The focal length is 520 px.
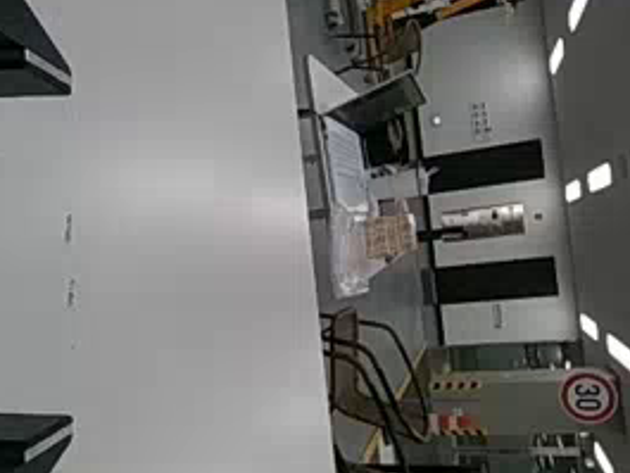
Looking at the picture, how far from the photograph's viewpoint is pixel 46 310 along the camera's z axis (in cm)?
27.5

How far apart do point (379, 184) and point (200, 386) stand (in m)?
1.38

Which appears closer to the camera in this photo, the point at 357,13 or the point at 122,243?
the point at 122,243

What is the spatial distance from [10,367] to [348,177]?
1.22 metres

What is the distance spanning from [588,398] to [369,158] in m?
3.82

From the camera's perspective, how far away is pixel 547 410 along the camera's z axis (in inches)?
283.84

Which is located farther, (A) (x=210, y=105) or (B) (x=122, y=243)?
(A) (x=210, y=105)

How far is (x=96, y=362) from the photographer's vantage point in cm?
30.5

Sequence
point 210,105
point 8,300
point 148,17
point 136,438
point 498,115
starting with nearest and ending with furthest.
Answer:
point 8,300, point 136,438, point 148,17, point 210,105, point 498,115

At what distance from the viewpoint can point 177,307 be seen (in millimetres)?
395

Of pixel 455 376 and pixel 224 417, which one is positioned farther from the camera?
pixel 455 376

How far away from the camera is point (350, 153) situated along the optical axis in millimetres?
1488

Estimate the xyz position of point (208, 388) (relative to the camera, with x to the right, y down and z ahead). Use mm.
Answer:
(-89, 127, 425)

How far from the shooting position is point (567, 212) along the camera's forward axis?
7639 millimetres

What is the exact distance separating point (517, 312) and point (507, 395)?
1361mm

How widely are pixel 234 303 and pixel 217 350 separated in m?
0.06

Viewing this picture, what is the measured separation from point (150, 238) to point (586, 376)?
4.89 m

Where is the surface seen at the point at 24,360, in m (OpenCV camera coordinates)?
(-0.148, 0.063, 0.258)

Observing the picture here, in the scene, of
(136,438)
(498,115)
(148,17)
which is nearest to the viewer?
(136,438)

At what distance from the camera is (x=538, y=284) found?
793.5 centimetres

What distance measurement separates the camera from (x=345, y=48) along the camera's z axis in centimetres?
487.8

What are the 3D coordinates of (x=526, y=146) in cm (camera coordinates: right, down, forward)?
(307.0, -130.9, 756.5)

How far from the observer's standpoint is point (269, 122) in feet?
2.10
